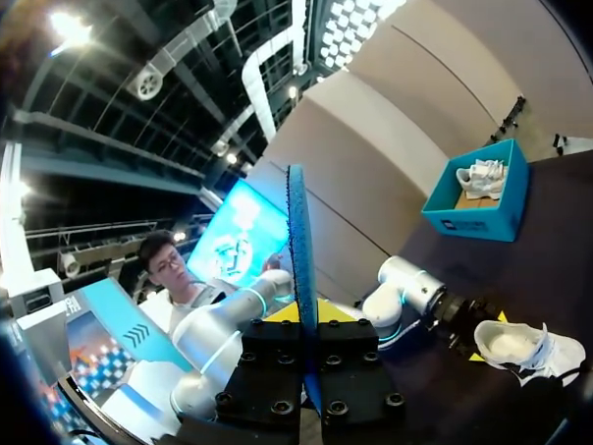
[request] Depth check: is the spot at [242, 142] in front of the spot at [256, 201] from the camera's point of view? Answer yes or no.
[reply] No.
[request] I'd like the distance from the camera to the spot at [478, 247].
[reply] 45.8 centimeters.
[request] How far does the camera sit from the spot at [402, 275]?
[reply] 46.5 centimeters.
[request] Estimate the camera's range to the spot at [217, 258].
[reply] 177.0 centimeters.
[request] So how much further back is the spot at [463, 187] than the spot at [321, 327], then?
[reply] 51.1 centimeters.
